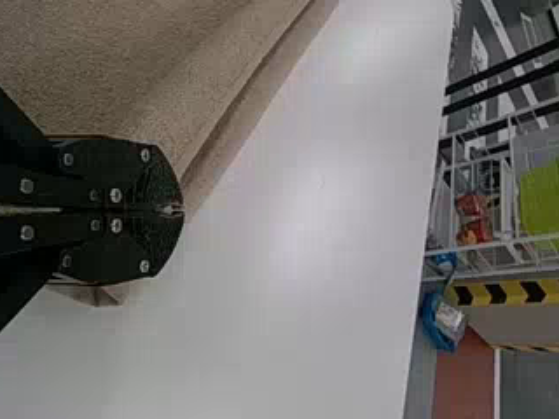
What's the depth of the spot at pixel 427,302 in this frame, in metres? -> The scene depth at the spot at pixel 427,302 is 2.032 m.
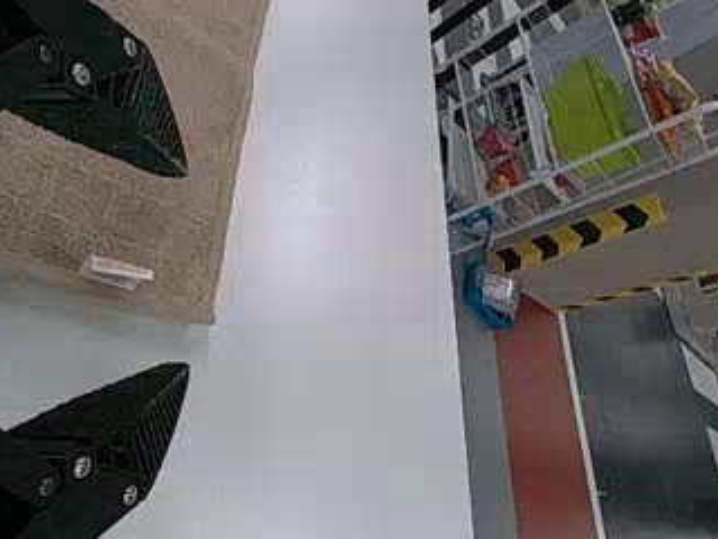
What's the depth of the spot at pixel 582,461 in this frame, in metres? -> The scene depth at the spot at pixel 582,461 is 2.585 m.
